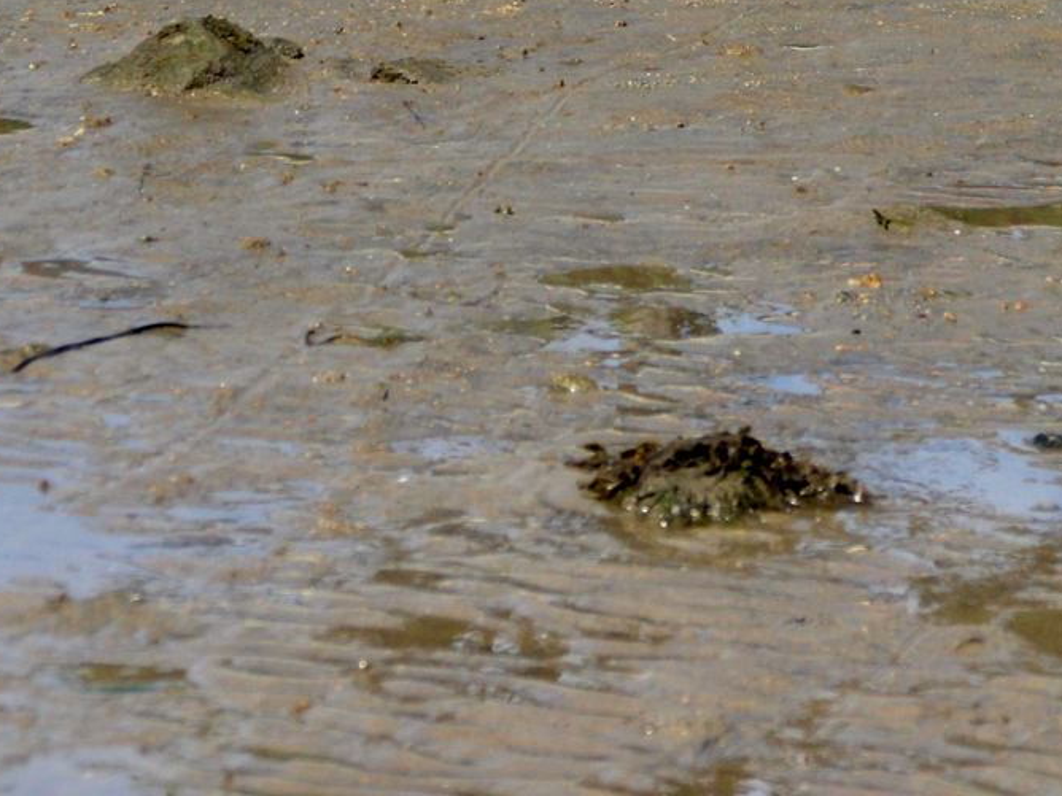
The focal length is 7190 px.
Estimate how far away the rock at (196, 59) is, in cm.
1006.2
